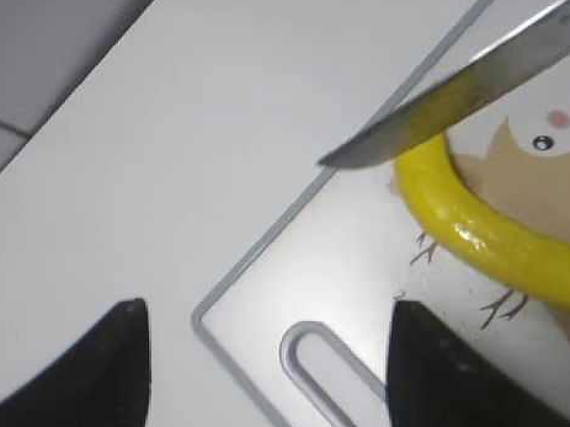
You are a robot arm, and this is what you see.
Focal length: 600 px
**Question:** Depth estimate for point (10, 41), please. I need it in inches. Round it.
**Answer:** 16 inches

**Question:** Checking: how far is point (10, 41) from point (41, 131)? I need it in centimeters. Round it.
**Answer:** 9 centimeters

